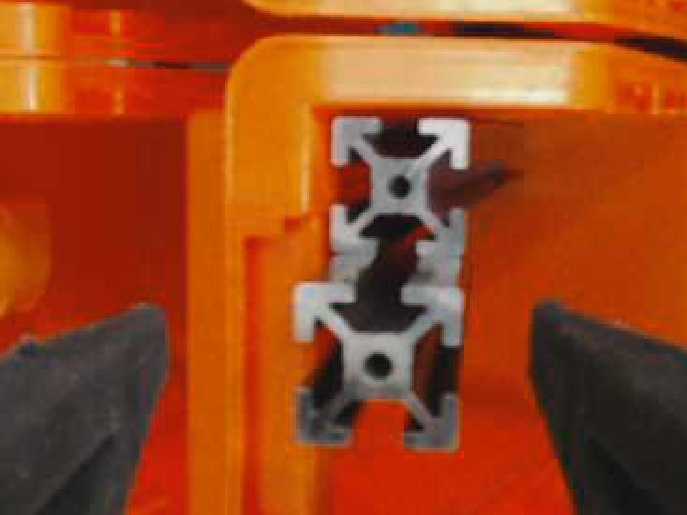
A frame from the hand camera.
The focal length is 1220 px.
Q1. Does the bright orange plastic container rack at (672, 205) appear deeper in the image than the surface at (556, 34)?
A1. yes

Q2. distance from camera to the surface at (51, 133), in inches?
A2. about 11.8 in

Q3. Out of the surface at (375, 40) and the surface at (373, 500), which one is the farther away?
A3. the surface at (373, 500)

